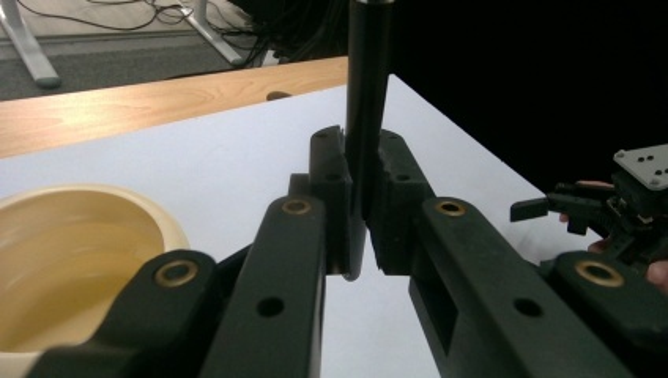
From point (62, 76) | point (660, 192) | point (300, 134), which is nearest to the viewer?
point (660, 192)

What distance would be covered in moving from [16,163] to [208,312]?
12.43 inches

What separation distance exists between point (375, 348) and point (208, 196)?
0.196 metres

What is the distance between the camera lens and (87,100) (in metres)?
0.369

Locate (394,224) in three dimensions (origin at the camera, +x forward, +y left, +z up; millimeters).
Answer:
(89, -16, -9)

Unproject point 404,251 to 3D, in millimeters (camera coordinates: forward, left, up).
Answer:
(92, -19, -17)

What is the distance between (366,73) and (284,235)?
0.139ft

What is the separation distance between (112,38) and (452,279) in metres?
1.857

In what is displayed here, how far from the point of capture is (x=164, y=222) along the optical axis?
0.571ft

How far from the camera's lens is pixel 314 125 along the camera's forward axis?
0.445 m

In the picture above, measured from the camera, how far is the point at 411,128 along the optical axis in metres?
0.524

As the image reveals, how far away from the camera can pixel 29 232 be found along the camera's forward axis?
169mm

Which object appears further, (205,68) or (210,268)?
(205,68)

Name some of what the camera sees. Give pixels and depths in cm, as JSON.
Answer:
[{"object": "rod", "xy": [366, 71], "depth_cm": 8.1}, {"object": "bowl", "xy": [74, 252], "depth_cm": 20.2}]

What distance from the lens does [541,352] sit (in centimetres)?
4.6

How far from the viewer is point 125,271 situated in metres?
0.229

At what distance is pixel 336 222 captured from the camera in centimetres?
8.9

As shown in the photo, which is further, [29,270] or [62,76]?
[62,76]
